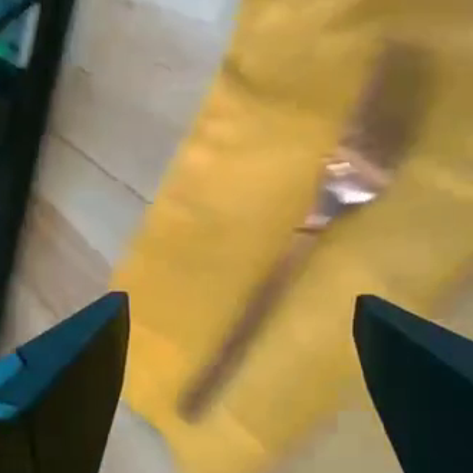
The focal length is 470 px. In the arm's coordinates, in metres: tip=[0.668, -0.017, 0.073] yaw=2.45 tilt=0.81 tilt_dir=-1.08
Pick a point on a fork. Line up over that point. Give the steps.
Fork: pixel (260, 299)
Where the gripper would land: (363, 280)
Gap right in the image ≈ -0.042 m
Gap up in the image ≈ -0.012 m
Image right, in the arm's axes = (cos(yaw), sin(yaw)) = (cos(2.45), sin(2.45)) = (-0.770, 0.638)
Image up, in the arm's axes = (-sin(yaw), cos(yaw)) = (-0.638, -0.770)
Move = gap right * image right + gap up * image up = -0.042 * (-0.770, 0.638) + (-0.012) * (-0.638, -0.770) = (0.040, -0.018) m
New position = tip + move = (0.668, -0.017) + (0.040, -0.018) = (0.708, -0.035) m
Distance to move = sqrt(0.040^2 + (-0.018)^2) = 0.044 m
Lined up to begin with (within 0.02 m)? 0.044 >= 0.02, so no
